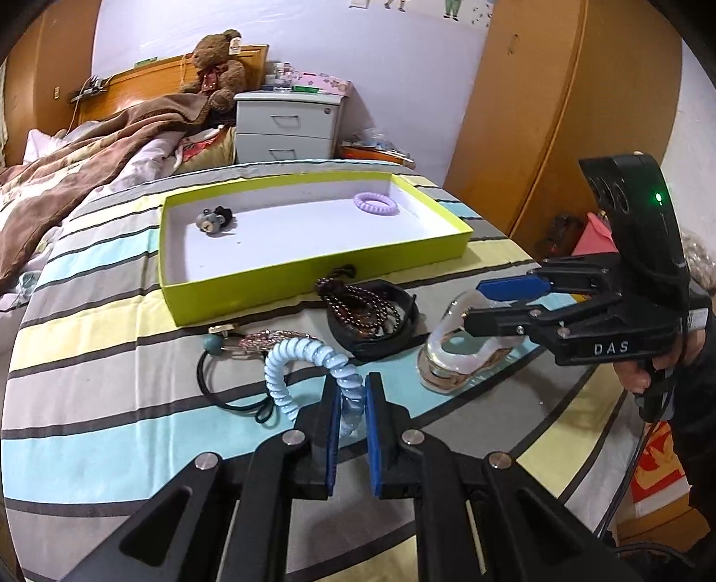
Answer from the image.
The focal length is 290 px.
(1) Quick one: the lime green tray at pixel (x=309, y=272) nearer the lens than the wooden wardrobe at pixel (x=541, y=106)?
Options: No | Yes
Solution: Yes
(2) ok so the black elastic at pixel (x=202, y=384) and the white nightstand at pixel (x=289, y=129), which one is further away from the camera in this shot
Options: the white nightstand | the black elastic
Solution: the white nightstand
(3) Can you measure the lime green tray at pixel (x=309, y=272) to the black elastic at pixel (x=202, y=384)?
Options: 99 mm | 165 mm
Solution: 99 mm
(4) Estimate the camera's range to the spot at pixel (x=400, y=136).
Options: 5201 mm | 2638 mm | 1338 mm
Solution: 1338 mm
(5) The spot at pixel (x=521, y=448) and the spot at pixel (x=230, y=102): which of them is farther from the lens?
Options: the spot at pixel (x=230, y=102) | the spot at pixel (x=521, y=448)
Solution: the spot at pixel (x=230, y=102)
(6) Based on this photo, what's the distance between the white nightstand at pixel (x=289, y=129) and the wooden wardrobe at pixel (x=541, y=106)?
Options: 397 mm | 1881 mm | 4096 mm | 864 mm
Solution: 864 mm
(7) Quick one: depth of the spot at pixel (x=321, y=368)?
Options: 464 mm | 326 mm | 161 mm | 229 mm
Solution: 161 mm
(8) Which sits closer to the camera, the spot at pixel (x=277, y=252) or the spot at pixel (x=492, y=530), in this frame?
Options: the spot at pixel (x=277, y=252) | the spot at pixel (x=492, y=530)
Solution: the spot at pixel (x=492, y=530)
